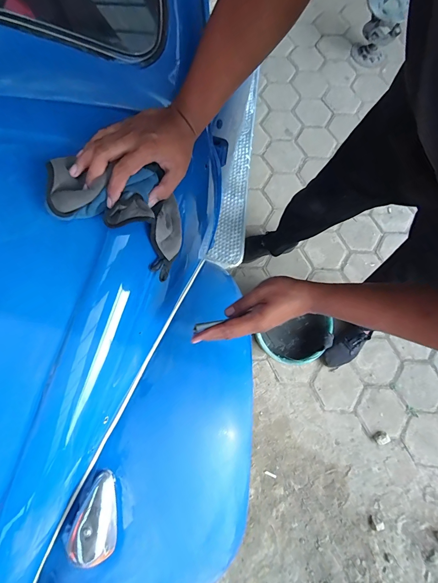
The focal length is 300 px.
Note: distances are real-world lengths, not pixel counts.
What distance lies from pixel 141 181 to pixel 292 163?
1.251 metres

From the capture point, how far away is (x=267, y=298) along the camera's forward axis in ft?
1.555

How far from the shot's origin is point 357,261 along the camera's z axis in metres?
1.393

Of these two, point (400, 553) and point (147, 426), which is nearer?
point (147, 426)

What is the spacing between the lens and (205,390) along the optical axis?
2.103ft

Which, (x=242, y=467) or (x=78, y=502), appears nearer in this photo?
(x=78, y=502)

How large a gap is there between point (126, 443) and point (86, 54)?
0.656 meters

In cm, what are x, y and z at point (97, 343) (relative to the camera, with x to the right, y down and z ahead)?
(-20.0, 8.6, 49.8)

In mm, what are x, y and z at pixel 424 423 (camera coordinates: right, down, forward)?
(827, 533, 1221)

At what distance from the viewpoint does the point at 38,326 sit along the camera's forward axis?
0.456 m

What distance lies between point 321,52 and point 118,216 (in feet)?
6.123

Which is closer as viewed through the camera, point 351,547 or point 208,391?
point 208,391

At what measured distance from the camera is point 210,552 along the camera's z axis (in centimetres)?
56.8

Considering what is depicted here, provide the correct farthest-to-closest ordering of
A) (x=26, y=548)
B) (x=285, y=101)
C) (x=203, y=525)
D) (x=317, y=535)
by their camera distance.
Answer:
(x=285, y=101) → (x=317, y=535) → (x=203, y=525) → (x=26, y=548)

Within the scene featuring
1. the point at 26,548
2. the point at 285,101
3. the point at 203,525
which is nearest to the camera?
the point at 26,548

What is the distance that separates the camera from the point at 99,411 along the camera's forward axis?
1.713ft

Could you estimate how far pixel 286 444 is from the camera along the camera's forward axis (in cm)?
121.4

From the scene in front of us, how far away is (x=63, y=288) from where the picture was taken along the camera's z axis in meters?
0.466

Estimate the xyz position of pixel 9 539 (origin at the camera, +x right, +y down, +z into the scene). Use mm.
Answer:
(-316, 373, 456)

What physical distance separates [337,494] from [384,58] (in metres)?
2.176

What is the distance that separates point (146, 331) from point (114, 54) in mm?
471

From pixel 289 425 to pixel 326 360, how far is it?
1.000ft

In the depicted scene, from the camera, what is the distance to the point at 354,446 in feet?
3.916
